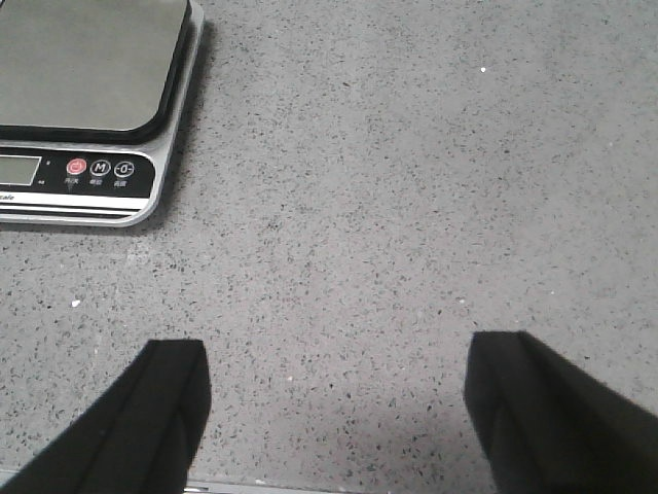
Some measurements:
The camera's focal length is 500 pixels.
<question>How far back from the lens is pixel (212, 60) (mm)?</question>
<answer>400 mm</answer>
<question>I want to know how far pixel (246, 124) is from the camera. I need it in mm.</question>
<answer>366 mm</answer>
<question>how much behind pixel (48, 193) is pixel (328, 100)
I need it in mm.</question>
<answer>74 mm</answer>
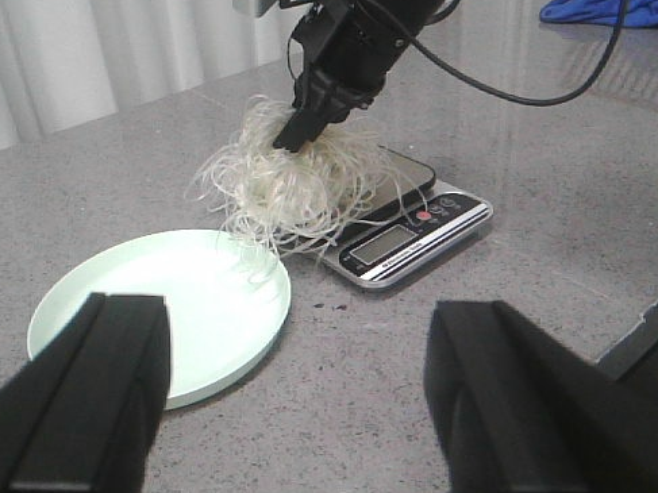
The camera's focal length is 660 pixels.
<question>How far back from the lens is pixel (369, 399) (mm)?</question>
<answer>418 mm</answer>
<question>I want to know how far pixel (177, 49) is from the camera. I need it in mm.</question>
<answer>856 mm</answer>
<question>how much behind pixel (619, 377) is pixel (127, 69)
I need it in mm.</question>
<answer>379 mm</answer>
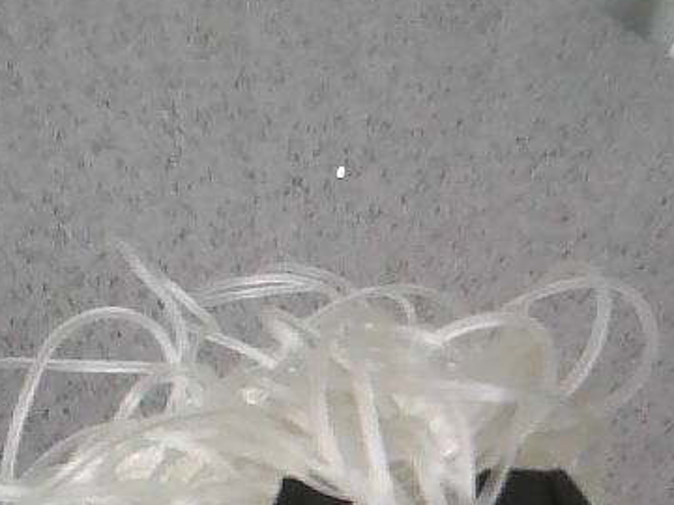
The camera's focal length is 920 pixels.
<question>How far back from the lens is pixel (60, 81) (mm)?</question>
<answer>493 mm</answer>
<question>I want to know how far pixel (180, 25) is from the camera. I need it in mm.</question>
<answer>533 mm</answer>
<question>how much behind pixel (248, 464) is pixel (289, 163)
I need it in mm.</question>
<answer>333 mm</answer>
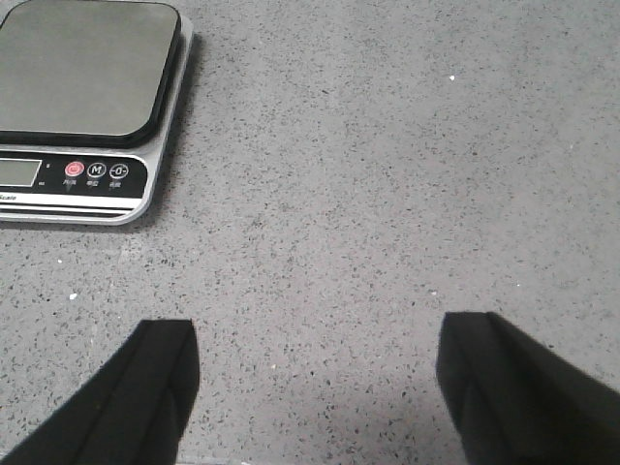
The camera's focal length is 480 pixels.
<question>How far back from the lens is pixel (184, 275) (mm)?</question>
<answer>305 mm</answer>
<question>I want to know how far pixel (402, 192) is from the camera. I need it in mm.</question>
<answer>342 mm</answer>
